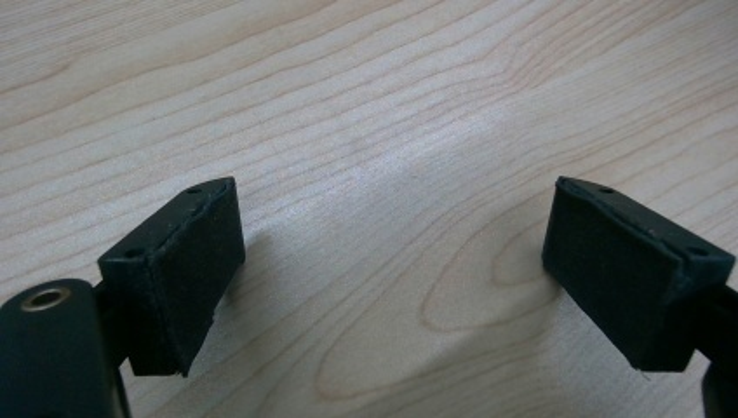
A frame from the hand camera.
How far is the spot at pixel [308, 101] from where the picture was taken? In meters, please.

It's about 0.124m away.

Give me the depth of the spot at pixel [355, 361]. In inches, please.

Approximately 3.6in.

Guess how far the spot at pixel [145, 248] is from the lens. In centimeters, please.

The camera is 6.2cm from the spot at pixel [145, 248].

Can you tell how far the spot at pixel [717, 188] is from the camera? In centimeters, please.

Roughly 11.3cm.

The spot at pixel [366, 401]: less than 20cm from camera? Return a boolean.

true

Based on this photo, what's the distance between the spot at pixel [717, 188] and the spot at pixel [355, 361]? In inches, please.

About 4.7in.

